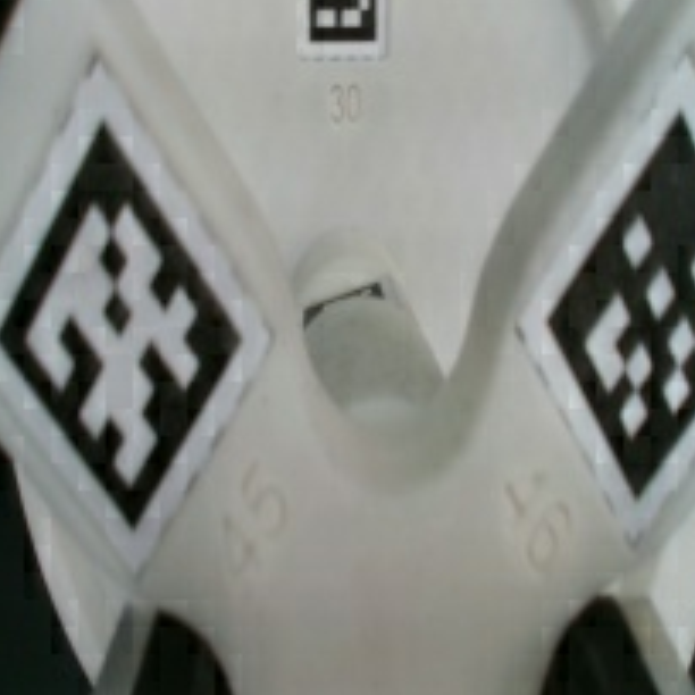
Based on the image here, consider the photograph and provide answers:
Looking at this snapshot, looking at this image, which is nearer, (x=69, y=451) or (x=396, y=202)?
(x=69, y=451)

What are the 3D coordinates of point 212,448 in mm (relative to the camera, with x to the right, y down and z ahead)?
(-14, 6, 57)

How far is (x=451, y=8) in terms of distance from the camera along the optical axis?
165 millimetres

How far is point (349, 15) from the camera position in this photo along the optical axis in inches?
6.48

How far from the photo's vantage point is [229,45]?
0.165 meters

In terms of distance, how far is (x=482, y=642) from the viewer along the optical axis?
0.064 m

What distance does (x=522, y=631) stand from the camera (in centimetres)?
6.3

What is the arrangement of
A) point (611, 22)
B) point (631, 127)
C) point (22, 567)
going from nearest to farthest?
point (631, 127), point (611, 22), point (22, 567)

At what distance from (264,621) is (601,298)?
0.137ft

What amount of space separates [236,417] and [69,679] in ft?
0.573

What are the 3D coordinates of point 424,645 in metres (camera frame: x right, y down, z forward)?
(0.009, 0.020, 0.064)

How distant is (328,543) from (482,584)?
0.059 feet

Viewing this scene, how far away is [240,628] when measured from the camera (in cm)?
6.3

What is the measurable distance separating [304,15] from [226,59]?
0.025 meters

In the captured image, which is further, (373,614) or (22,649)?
(22,649)

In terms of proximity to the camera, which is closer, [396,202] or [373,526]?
[373,526]

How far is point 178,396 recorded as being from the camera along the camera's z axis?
56 mm

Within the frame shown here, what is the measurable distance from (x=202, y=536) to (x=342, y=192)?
121 mm

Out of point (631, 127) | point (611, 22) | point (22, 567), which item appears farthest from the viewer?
point (22, 567)

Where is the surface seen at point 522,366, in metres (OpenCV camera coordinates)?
(0.018, 0.001, 0.056)

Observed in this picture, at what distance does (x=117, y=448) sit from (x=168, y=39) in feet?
0.411

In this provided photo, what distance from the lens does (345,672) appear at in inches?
2.54

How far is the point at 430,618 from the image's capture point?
6.3 centimetres
